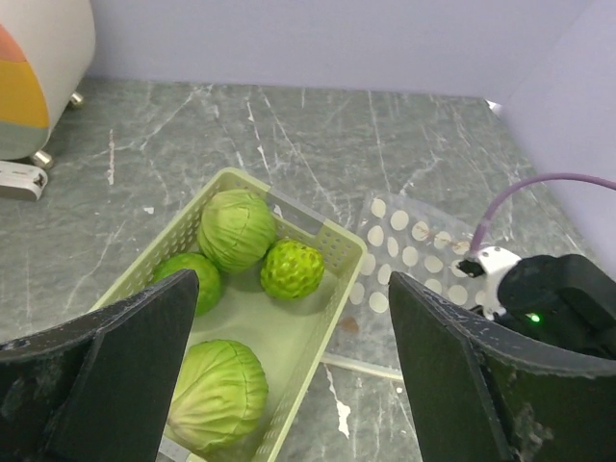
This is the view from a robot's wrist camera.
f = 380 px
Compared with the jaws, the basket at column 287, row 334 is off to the left.
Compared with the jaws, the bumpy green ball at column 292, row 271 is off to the left.
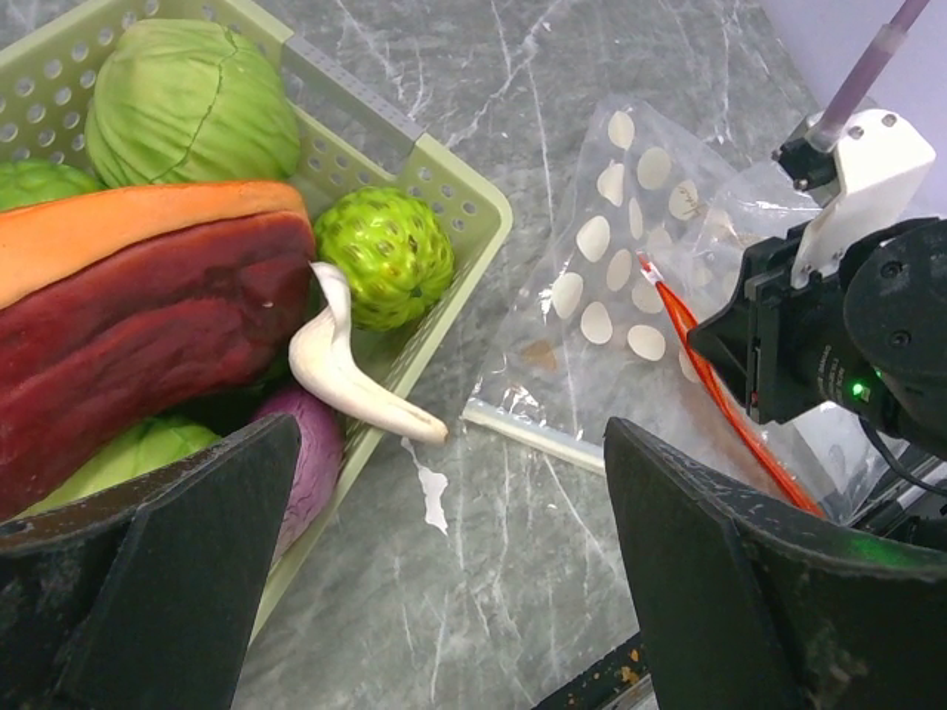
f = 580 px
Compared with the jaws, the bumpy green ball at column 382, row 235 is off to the left.
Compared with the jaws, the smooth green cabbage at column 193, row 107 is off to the left.
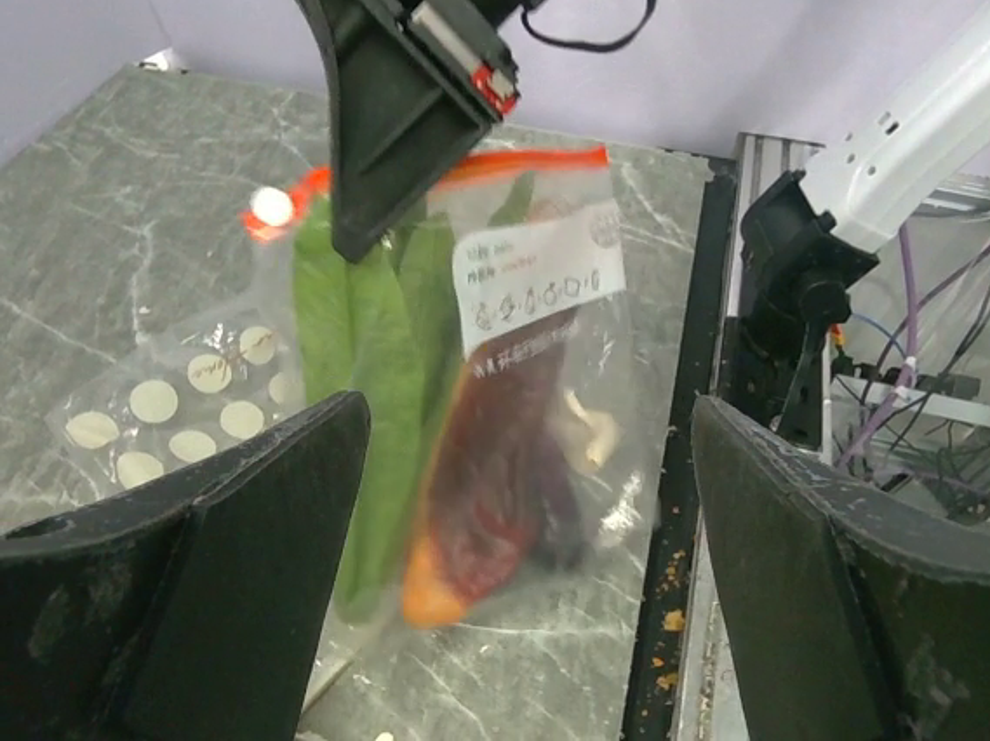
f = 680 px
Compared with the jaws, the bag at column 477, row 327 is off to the left.
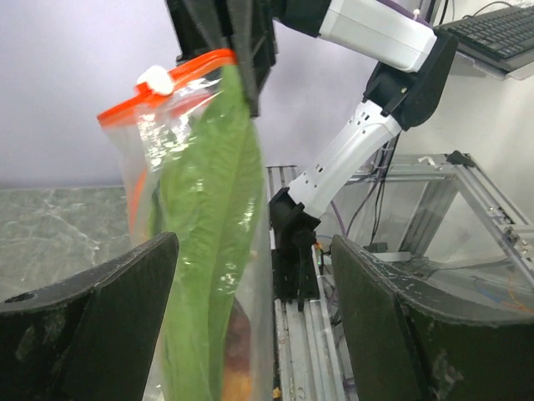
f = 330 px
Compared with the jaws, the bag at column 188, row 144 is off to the left.
